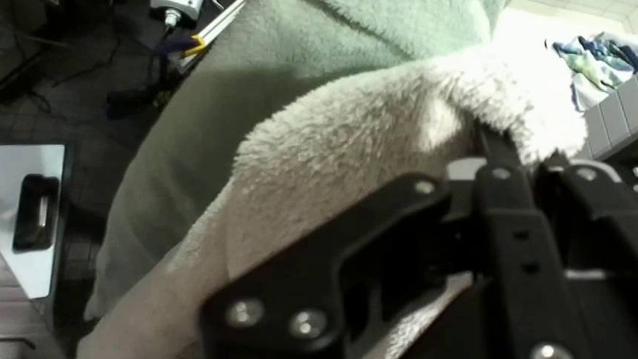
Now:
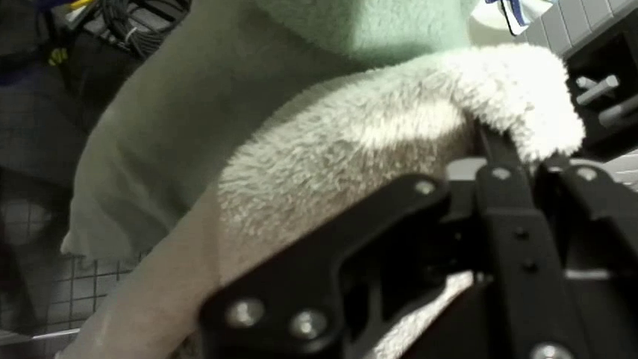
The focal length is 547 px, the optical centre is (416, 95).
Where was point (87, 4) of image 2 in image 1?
[198, 53]
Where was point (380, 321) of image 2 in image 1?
on the gripper
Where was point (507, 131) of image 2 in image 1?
moved
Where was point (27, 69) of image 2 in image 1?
[133, 107]
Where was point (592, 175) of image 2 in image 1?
on the gripper
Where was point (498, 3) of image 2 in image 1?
hidden
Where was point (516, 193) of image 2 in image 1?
on the gripper
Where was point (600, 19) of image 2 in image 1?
out of view
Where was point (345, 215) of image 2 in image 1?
on the gripper
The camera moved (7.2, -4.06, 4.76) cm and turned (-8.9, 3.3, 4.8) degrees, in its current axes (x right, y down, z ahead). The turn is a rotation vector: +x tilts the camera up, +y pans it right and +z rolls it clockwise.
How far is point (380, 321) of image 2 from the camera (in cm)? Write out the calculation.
Same point in image 1: it moves with the camera, so can't triangulate
Estimated depth ~ 10.8 cm
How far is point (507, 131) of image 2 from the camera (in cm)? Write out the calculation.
Same point in image 1: it moved, so can't triangulate
Estimated depth ~ 15.1 cm
